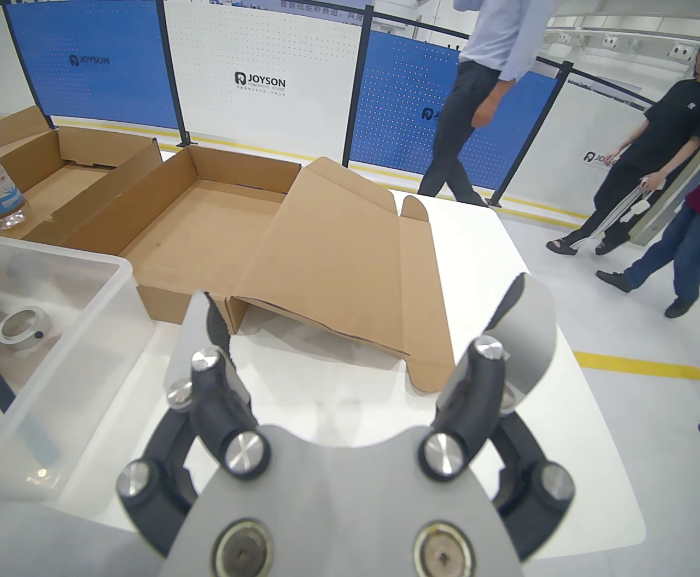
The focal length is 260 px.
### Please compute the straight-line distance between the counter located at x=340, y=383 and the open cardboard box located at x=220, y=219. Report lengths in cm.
33.2

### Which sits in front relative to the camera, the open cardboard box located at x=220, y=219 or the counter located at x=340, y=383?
counter

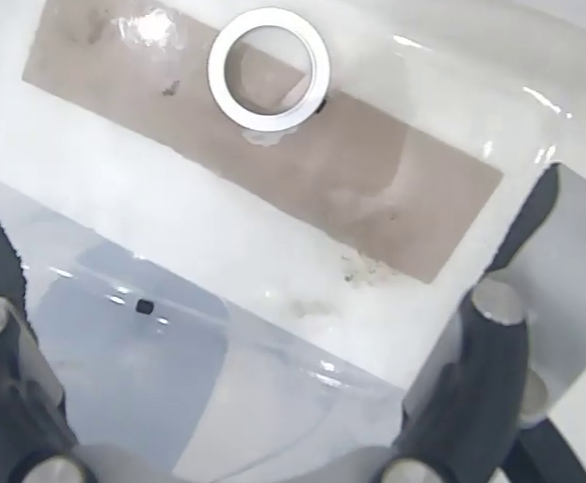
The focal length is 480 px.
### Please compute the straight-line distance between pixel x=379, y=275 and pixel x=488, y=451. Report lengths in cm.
16.5

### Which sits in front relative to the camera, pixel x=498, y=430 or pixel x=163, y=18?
pixel x=498, y=430

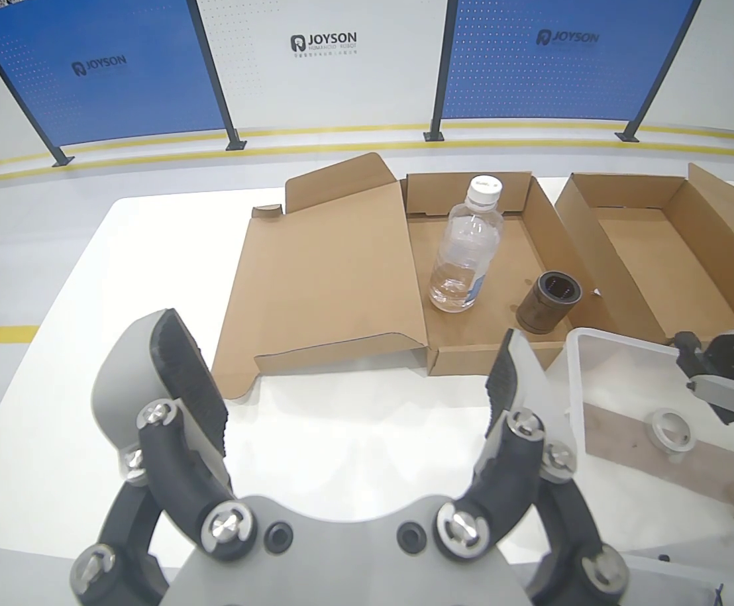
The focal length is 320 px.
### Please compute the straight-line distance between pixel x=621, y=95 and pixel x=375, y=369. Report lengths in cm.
293.7

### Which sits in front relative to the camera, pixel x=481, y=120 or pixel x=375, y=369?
pixel x=375, y=369

